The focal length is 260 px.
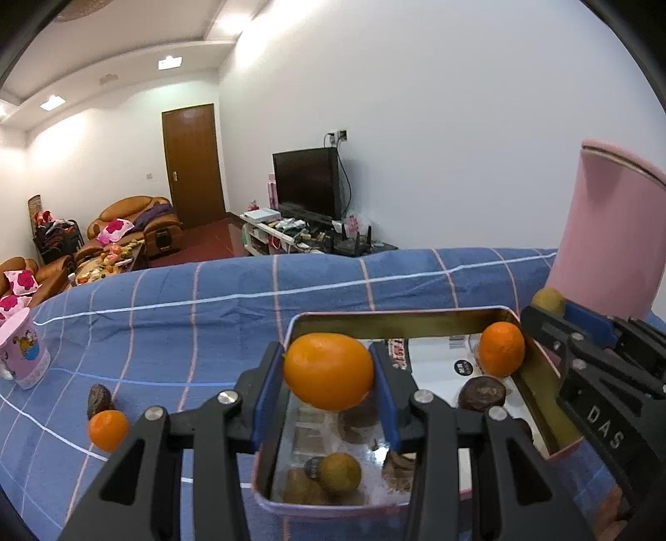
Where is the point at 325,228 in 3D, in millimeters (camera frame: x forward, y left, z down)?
(1480, -1, -331)

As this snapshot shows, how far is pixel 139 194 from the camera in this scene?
302.8 centimetres

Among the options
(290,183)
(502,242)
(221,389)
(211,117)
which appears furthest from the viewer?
(211,117)

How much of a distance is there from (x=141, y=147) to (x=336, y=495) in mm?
4515

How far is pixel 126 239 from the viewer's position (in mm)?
2288

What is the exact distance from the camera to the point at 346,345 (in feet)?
0.335

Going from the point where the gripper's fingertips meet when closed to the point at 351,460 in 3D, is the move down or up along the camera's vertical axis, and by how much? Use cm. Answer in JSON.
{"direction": "down", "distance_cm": 6.6}

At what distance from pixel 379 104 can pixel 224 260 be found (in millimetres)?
1304

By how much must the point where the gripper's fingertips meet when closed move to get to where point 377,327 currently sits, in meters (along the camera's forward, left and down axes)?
(0.084, -0.045, 0.002)

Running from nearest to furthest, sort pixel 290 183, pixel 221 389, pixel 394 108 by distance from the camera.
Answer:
pixel 221 389
pixel 394 108
pixel 290 183

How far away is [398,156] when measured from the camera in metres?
1.139

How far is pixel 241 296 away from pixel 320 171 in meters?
1.402

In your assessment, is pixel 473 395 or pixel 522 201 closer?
pixel 473 395

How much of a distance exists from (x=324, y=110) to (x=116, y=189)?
11.433 feet

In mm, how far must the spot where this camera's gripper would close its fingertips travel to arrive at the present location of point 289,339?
60

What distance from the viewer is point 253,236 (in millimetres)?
2199

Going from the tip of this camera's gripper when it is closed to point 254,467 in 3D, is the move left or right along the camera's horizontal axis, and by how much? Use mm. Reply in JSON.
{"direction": "left", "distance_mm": 34}

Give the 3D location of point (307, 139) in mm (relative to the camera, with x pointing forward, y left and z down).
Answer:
(1699, 136, -1095)

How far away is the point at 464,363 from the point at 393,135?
1.250 meters

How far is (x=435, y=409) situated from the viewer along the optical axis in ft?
0.227

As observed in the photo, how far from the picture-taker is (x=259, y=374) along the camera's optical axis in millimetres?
92

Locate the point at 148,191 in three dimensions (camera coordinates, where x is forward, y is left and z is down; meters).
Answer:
(3.107, 2.785, -1.467)

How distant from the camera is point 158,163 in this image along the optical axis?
3053 millimetres

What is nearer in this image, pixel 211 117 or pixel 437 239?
pixel 437 239

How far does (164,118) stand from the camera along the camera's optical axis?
2.796 m

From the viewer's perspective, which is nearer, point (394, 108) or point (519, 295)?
point (519, 295)

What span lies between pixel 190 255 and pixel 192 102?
2685 millimetres
